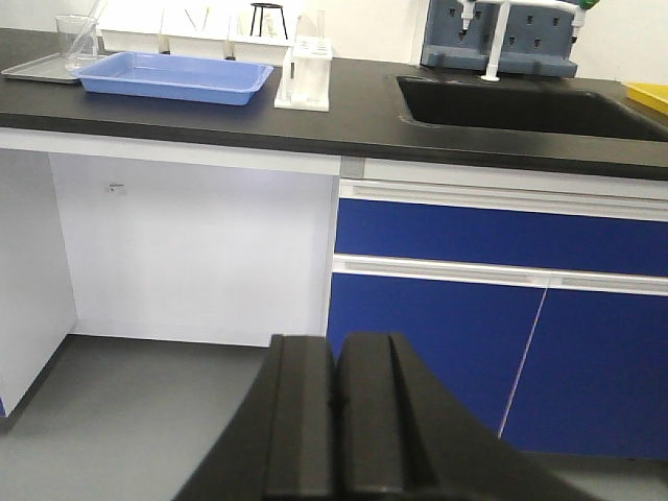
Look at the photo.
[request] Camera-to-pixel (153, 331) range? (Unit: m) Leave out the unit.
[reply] 1.44
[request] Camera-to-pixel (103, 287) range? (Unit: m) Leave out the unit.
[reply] 1.38
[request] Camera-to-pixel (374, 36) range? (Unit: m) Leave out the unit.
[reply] 1.43
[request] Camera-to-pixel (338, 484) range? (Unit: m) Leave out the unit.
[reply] 0.07
